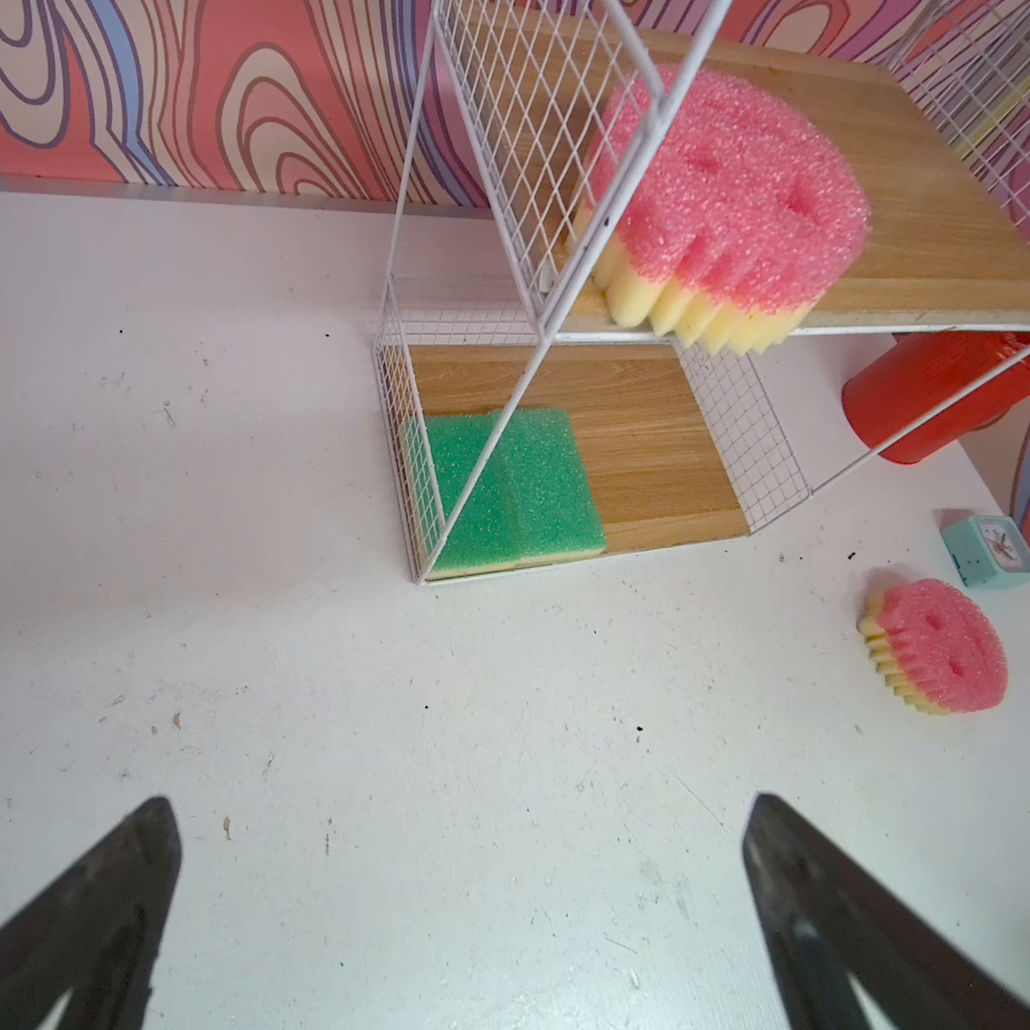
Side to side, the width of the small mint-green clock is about 65 millimetres.
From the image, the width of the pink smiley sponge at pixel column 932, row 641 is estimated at 101 millimetres.
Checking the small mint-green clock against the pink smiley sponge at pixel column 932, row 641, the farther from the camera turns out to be the small mint-green clock.
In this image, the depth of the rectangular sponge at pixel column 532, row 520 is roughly 416 millimetres.
